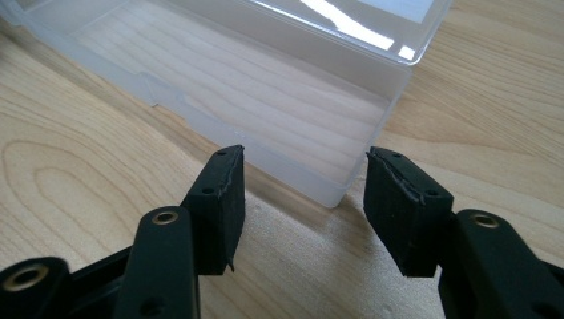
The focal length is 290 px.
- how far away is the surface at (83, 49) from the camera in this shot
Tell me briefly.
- 0.138m, roughly.
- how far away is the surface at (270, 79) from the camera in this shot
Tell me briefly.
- 0.146m, roughly.
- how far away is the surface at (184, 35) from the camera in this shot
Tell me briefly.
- 0.160m, roughly.
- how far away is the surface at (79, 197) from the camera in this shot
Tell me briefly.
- 0.110m, roughly.
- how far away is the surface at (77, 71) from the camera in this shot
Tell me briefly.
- 0.143m, roughly.
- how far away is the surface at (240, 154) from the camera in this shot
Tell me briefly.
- 0.091m, roughly.
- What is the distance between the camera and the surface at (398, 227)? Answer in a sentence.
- It's about 0.078m away.
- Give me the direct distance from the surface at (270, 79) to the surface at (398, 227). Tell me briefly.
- 0.098m or so.
